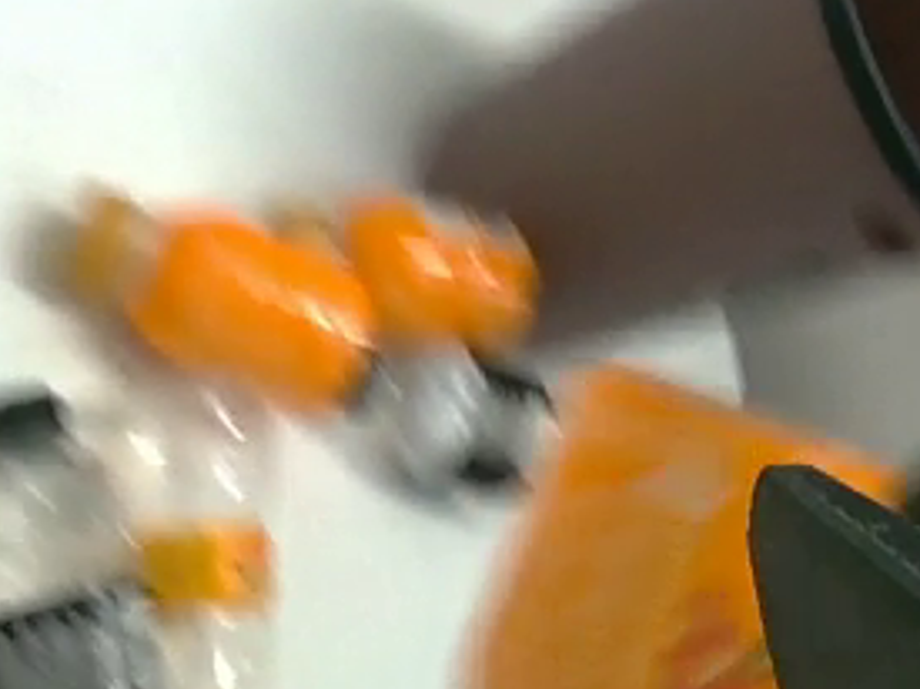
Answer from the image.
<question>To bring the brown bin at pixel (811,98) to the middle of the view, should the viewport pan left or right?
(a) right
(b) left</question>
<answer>a</answer>
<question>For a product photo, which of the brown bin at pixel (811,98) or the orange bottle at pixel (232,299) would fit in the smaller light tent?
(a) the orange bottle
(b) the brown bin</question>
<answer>a</answer>
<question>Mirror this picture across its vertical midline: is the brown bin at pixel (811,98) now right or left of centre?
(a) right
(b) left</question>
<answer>b</answer>
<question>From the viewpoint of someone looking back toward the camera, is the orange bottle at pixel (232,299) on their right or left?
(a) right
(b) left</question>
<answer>a</answer>
